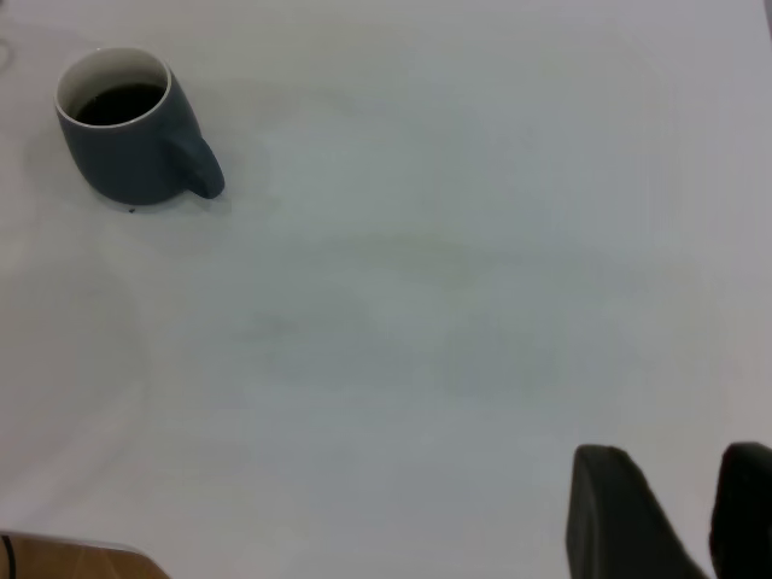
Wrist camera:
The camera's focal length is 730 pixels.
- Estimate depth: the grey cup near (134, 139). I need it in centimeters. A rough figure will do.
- about 52 cm
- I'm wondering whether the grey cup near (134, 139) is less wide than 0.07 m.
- no
